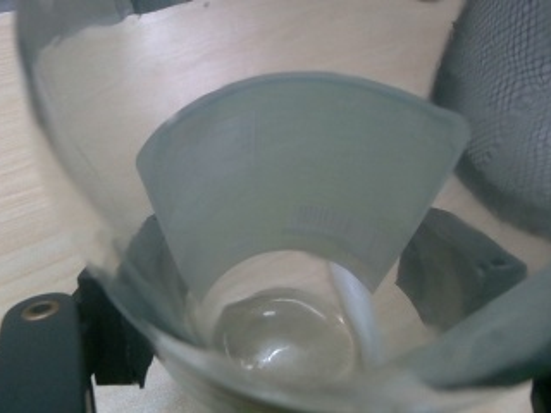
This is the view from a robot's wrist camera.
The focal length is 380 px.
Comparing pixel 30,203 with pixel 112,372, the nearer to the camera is pixel 112,372.
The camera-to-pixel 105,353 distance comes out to 7 cm.
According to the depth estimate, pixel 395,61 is 28 cm from the camera.
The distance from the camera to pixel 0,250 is 15 cm.
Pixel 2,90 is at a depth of 22 cm.
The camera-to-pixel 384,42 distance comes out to 30 cm.
